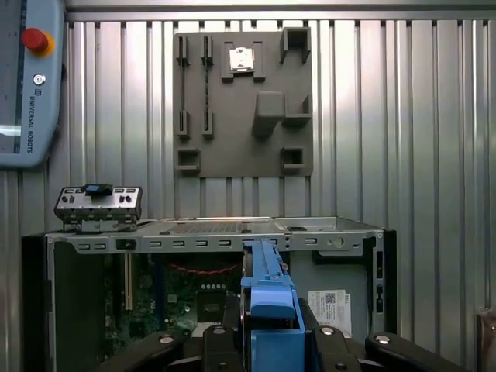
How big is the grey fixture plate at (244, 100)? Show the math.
Real span ≈ 21.4 cm
Opposite edges: (240, 31), (244, 176)
Span in the image = √((244 - 240)² + (176 - 31)²) = 145 px
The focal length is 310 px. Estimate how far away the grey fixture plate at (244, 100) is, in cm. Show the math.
Distance from the camera = focal length × real span / span in the image = 310 × 21.4 / 145 = 45.8 cm
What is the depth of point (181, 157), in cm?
43.2
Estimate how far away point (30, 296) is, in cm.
28.8
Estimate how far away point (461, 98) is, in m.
0.46
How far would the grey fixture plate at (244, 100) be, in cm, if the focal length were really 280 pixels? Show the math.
Distance from the camera = focal length × real span / span in the image = 280 × 21.4 / 145 = 41.3 cm
